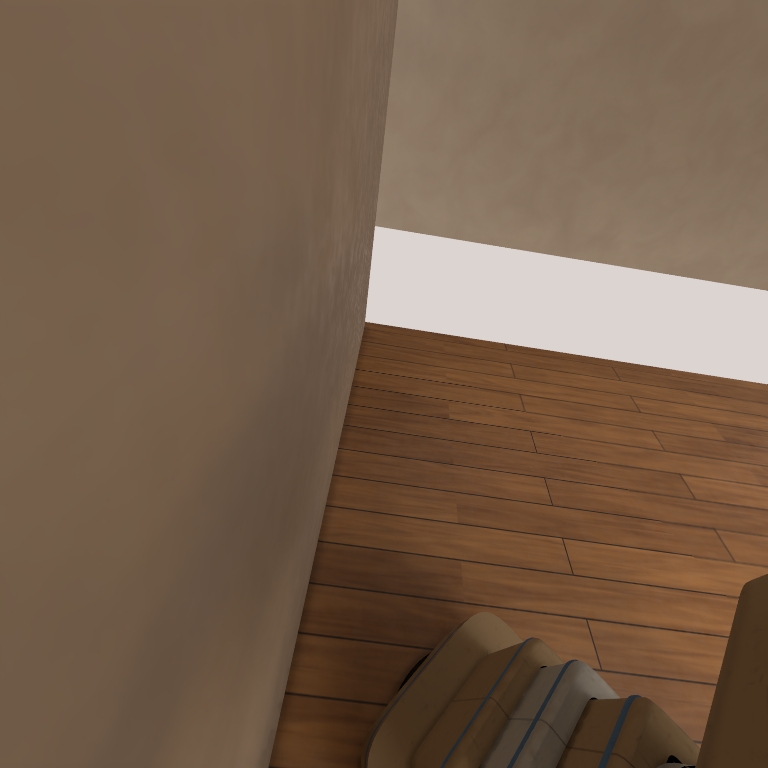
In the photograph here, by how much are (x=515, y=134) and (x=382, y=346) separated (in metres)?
2.488

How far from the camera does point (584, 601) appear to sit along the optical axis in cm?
121.0

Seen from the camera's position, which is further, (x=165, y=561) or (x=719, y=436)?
(x=719, y=436)

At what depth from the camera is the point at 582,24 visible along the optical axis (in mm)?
2482

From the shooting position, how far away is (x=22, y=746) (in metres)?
0.135

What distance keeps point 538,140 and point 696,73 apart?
117.2 centimetres

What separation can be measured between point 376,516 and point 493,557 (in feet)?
1.576

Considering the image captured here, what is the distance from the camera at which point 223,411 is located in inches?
10.81

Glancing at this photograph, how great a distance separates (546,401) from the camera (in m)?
1.954

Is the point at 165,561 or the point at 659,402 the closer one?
the point at 165,561

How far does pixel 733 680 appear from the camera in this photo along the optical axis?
0.316 m

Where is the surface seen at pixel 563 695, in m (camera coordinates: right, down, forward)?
(0.292, 0.506, 0.534)

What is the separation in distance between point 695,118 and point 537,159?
1254mm

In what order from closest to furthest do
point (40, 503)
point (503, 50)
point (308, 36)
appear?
point (40, 503), point (308, 36), point (503, 50)

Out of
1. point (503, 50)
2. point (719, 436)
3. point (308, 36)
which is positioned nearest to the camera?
point (308, 36)

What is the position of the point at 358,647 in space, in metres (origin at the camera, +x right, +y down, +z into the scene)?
(-0.080, 0.829, 1.033)

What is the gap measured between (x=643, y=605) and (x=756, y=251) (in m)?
4.350

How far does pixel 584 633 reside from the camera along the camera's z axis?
44.80 inches

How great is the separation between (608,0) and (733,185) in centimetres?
202.7

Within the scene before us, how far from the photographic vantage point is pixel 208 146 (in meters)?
0.200

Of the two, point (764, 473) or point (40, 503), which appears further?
point (764, 473)

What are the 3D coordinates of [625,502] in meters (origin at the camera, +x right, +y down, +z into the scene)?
(1.126, 0.552, 1.531)

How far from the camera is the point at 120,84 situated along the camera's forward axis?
0.441 feet
